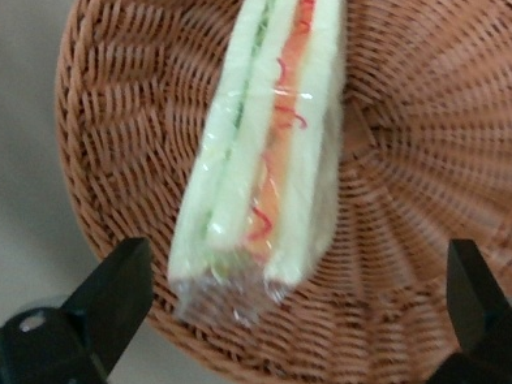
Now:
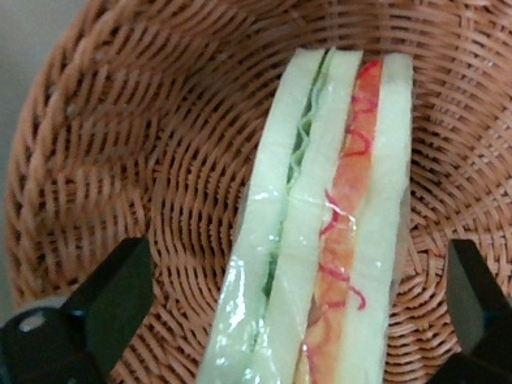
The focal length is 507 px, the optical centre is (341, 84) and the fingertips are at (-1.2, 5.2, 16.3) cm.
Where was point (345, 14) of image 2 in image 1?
out of view
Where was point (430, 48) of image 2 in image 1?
out of view
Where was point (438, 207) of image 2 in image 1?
[381, 88]
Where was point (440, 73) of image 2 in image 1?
out of view
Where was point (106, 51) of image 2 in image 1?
out of view
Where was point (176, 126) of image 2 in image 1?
[178, 53]
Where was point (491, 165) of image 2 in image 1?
[418, 49]
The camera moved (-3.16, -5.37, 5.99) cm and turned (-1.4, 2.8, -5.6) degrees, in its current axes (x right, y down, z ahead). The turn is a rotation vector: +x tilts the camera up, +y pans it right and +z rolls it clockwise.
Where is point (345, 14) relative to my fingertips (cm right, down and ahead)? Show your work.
Match in image 1: out of view, so can't triangulate
Depth by eye ≈ 20.6 cm
Right of the camera = (x - centre x) · depth / focal length = (345 - 341) · 20.6 / 507 = 0.2 cm
Down from the camera = (y - centre y) · depth / focal length = (14 - 84) · 20.6 / 507 = -2.8 cm
Offset = (right, down, depth) - fingertips = (0.2, -2.8, 20.6) - (-1.2, 5.2, 16.3) = (1.4, -8.0, 4.3) cm
Between the fingers? no
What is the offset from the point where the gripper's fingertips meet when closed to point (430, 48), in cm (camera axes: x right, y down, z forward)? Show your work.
Match in image 1: out of view, so can't triangulate
Depth by eye ≈ 20.3 cm
Right of the camera = (x - centre x) · depth / focal length = (430 - 341) · 20.3 / 507 = 3.6 cm
Down from the camera = (y - centre y) · depth / focal length = (48 - 84) · 20.3 / 507 = -1.4 cm
Offset = (right, down, depth) - fingertips = (3.6, -1.4, 20.3) - (-1.2, 5.2, 16.3) = (4.8, -6.6, 4.0) cm
Between the fingers? no
